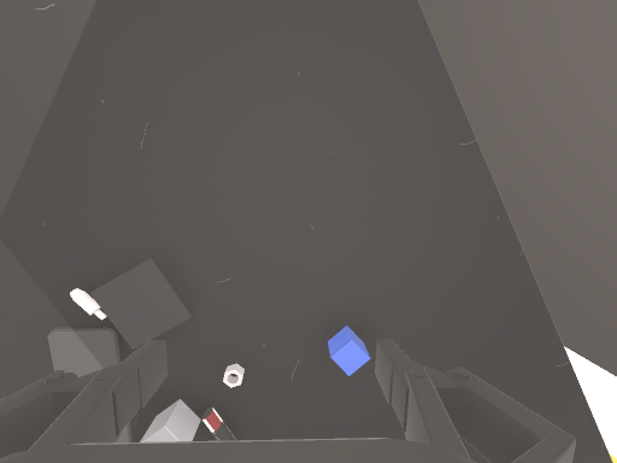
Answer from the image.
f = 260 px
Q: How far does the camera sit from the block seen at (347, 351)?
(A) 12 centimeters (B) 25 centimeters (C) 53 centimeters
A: (B)
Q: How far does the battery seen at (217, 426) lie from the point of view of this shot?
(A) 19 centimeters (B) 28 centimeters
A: (B)
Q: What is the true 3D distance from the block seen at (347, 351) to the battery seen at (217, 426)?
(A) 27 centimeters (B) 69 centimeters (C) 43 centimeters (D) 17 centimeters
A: (D)
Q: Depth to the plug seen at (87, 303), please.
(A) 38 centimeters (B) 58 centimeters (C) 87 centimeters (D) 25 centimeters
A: (D)
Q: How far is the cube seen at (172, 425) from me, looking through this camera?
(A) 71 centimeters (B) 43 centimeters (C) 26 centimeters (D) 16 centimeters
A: (C)
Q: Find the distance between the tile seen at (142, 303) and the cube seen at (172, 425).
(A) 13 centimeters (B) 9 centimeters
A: (A)
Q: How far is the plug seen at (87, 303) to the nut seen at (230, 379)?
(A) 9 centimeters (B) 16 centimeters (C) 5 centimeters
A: (B)
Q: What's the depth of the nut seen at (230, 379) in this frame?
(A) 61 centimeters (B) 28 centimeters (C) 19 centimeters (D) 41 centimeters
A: (B)
